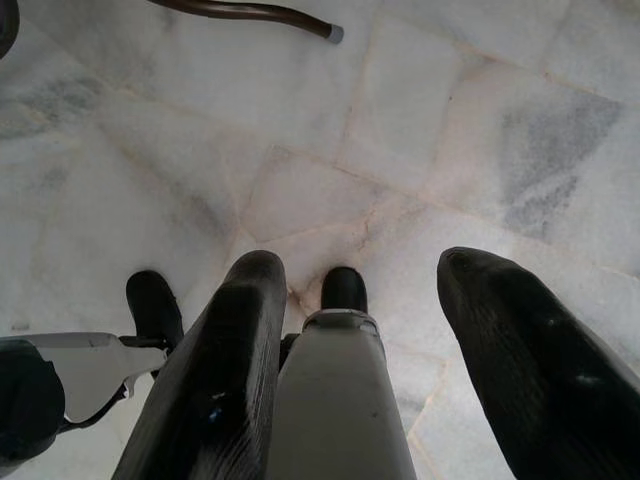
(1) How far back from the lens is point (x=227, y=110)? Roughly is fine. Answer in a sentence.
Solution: Seen from the camera, point (x=227, y=110) lies at a depth of 26 in.
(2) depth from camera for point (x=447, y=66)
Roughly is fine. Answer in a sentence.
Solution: Point (x=447, y=66) has a depth from the camera of 26 in.
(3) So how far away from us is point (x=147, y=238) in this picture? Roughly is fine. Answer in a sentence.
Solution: Point (x=147, y=238) is at a depth of 27 in.
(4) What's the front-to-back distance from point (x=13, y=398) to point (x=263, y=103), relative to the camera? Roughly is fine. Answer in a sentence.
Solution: Relative to point (x=13, y=398), point (x=263, y=103) is further back by 14 in.
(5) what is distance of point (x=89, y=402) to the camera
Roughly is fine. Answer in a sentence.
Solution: The photo places point (x=89, y=402) at a depth of 15 in.
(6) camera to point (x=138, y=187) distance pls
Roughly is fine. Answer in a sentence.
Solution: Point (x=138, y=187) has a depth from the camera of 27 in.
